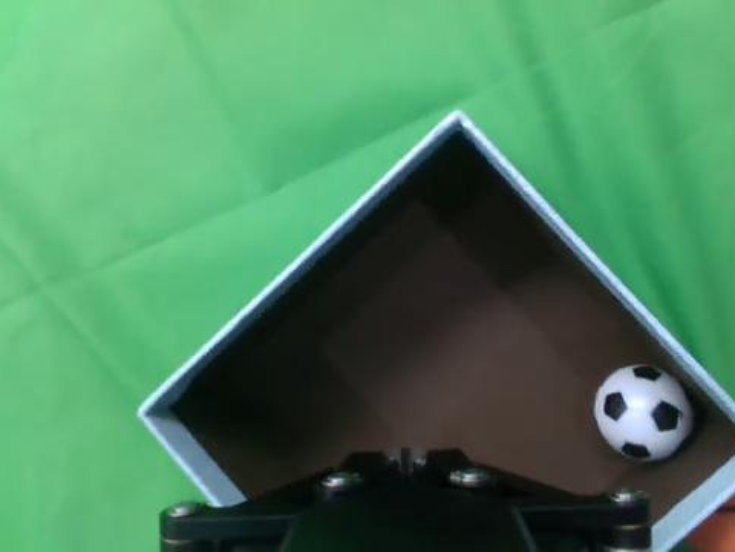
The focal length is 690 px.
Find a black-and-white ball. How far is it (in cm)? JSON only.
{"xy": [643, 411], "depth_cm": 24.9}
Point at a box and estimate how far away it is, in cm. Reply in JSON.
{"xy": [438, 335], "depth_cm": 29.0}
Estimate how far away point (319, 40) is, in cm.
30.0
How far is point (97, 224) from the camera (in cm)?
31.2
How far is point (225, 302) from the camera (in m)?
0.305
